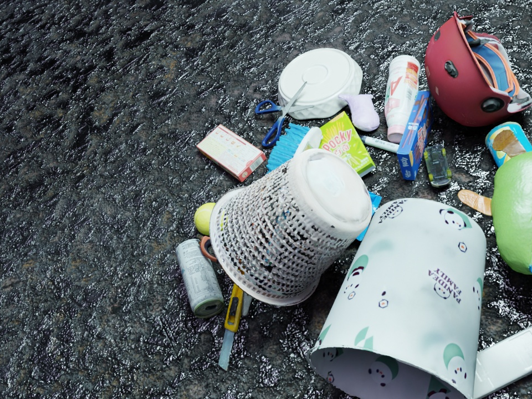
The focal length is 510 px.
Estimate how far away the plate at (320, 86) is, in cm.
116.7
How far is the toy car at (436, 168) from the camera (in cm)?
96.0
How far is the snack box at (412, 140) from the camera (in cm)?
98.3
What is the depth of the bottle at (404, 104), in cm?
105.9
